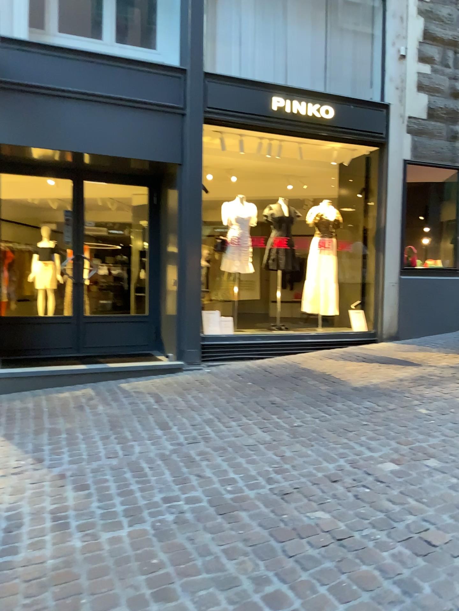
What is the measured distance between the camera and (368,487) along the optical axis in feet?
8.23

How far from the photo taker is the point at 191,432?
3518mm

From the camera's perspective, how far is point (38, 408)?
13.9 feet

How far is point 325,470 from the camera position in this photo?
9.04 ft

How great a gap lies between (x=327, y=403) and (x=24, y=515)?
242cm

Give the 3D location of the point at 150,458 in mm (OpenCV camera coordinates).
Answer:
(-466, 955, 3045)

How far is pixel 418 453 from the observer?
9.43 ft

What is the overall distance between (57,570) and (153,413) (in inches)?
82.2

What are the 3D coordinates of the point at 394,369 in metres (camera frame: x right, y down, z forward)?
(1.61, 0.69, 4.95)

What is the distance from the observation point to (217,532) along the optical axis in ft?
7.05

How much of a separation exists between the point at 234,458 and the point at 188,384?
6.58ft

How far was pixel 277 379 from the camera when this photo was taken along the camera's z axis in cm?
497

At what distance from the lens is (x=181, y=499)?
2.48 meters

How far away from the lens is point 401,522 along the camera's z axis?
2141 millimetres

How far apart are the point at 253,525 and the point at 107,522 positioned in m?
0.65

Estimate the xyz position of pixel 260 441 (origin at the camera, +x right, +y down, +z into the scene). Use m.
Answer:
(0.21, 0.92, 3.26)
